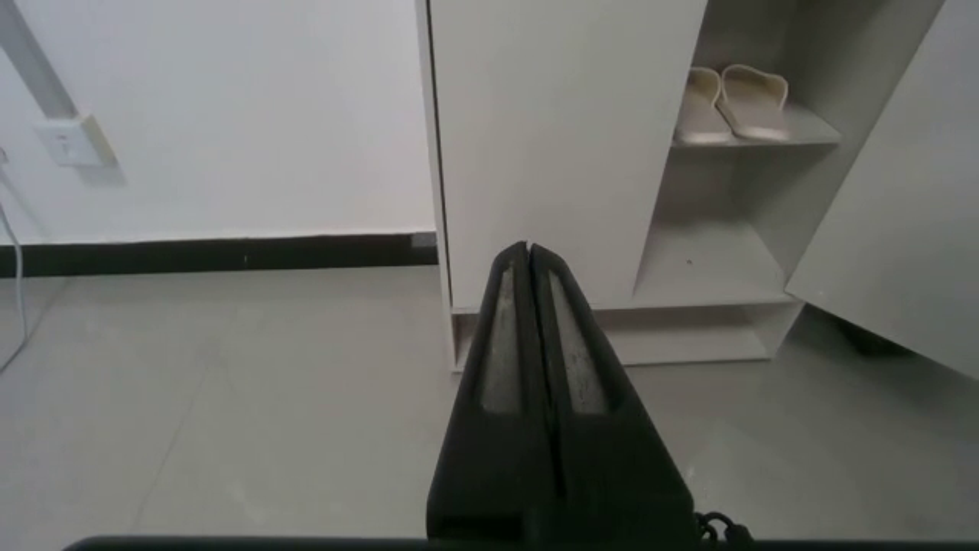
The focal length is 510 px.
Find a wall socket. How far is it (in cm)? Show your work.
Position in the image: (72, 136)
Edges: (72, 120), (77, 165)
Size in pixels = sqrt((77 - 72)^2 + (165 - 120)^2) = 45 px
Real size: about 7.1 cm
Depth = focal length * real size / size in pixels = 510 * 7.1 / 45 = 80.5 cm
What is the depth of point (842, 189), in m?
0.592
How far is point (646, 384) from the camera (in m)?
0.758
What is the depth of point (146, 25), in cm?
68.2
